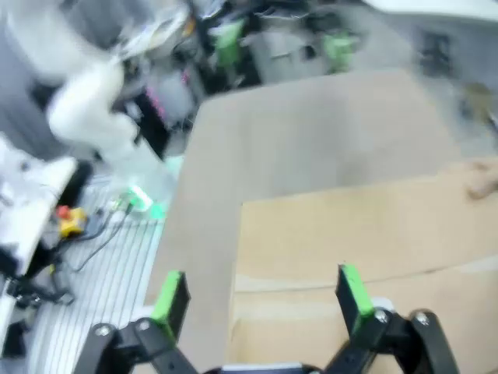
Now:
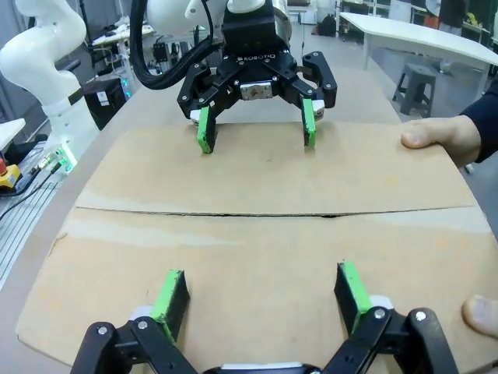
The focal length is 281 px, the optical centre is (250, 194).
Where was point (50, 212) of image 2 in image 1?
[161, 267]
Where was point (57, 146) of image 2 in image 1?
[127, 187]
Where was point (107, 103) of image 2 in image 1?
[142, 115]
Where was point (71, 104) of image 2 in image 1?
[137, 146]
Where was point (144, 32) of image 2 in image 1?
[163, 39]
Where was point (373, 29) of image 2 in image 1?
[395, 9]
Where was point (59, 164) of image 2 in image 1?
[131, 203]
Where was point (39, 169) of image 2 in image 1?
[111, 211]
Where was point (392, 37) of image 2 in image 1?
[414, 14]
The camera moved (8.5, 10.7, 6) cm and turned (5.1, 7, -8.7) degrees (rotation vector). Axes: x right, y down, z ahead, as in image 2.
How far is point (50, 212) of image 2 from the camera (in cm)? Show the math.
Same point in image 1: (161, 267)
Lens distortion: too large to triangulate
Depth ≈ 35.8 cm
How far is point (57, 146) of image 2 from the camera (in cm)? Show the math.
Same point in image 1: (127, 187)
Lens distortion: too large to triangulate
Depth ≈ 58.5 cm
